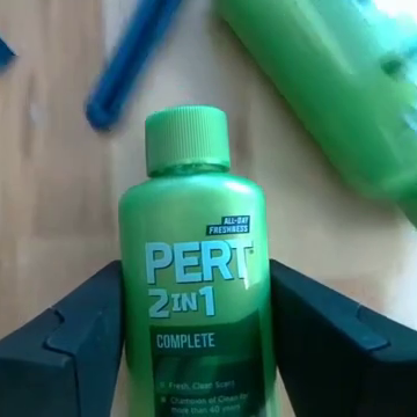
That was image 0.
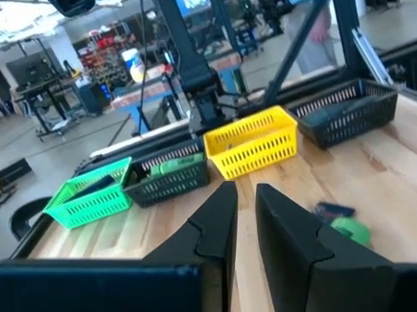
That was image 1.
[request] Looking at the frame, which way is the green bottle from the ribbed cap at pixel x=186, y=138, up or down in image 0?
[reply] Down.
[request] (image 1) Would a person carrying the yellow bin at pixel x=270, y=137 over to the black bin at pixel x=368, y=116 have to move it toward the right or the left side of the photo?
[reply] Right.
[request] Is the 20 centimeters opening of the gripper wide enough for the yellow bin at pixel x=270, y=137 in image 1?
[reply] Yes.
